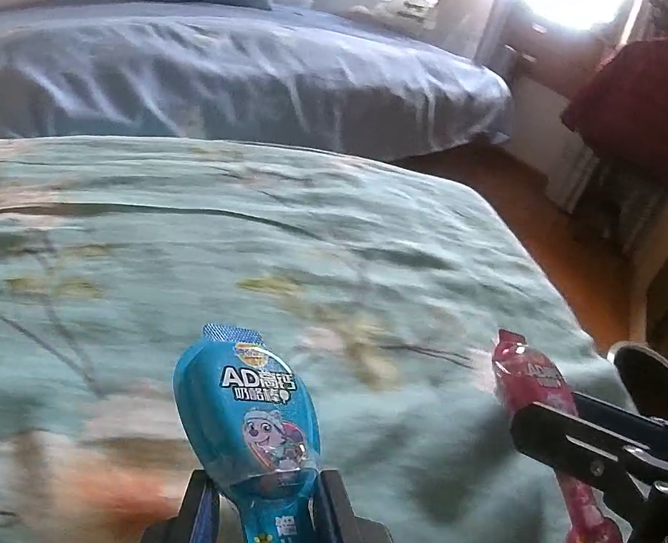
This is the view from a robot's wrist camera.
Say which is more distant from the camera: point (43, 211) or point (603, 161).
A) point (43, 211) B) point (603, 161)
-> B) point (603, 161)
Find the depth of point (535, 67).
A) 218 centimeters B) 372 centimeters
-> A) 218 centimeters
Could you work out the distance between point (535, 67) and point (520, 274)?
A) 241 centimeters B) 113 centimeters
-> A) 241 centimeters
Estimate the distance between the camera and point (209, 37).
A) 13 centimeters B) 51 centimeters C) 26 centimeters D) 7 centimeters
-> B) 51 centimeters
Could you tell me how far apart point (546, 33) and point (209, 37) really are?
A) 229 centimeters B) 56 centimeters C) 113 centimeters
-> A) 229 centimeters
